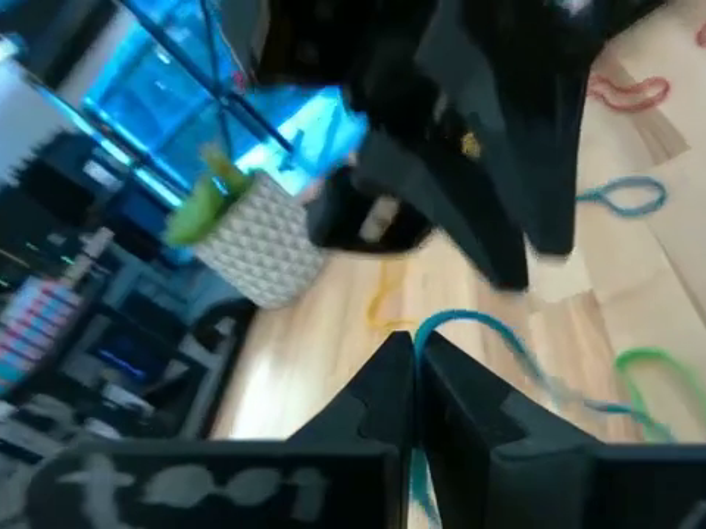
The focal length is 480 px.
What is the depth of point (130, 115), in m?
3.81
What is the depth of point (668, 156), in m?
0.32
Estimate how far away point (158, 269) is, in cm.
396.2
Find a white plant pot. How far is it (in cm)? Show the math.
Position in the image: (259, 252)
Opposite edges: (227, 211), (313, 281)
Size in the image = √((313 − 227)² + (281 − 211)²) = 111 px
Physical size ≈ 12.7 cm
Depth = focal length × physical size ÷ size in the image = 480 × 12.7 ÷ 111 = 54.9 cm
